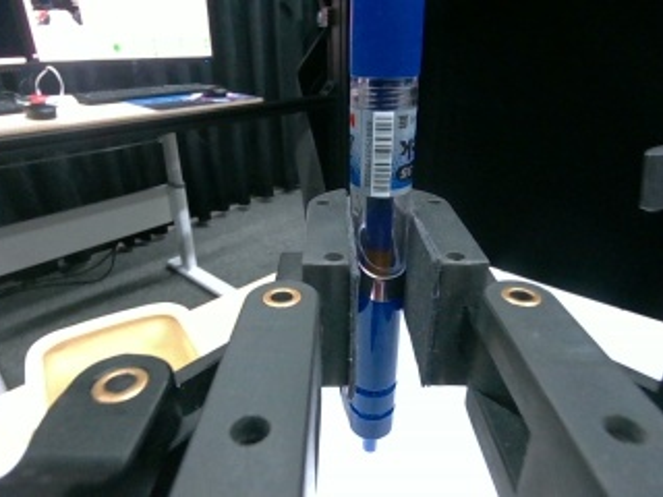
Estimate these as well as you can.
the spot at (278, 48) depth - 2390mm.
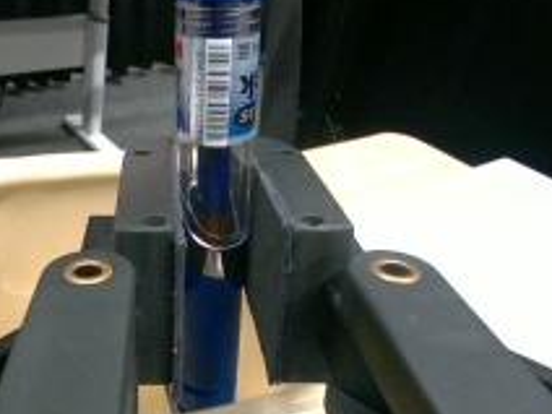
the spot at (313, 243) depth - 79mm.
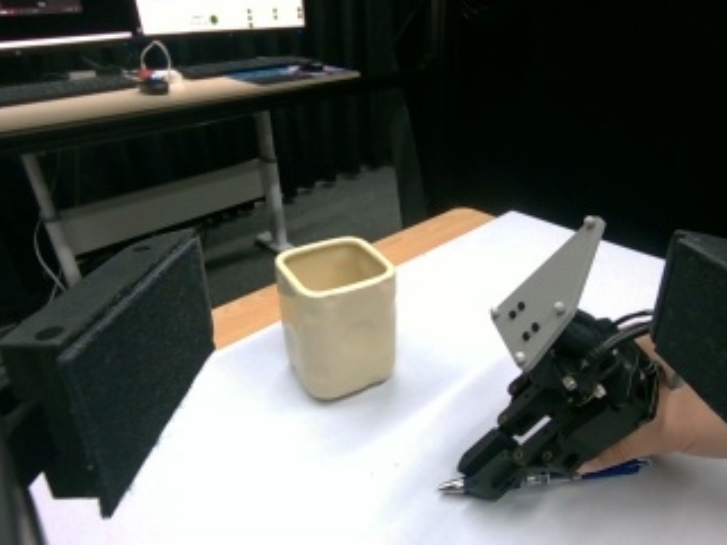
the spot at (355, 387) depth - 408mm.
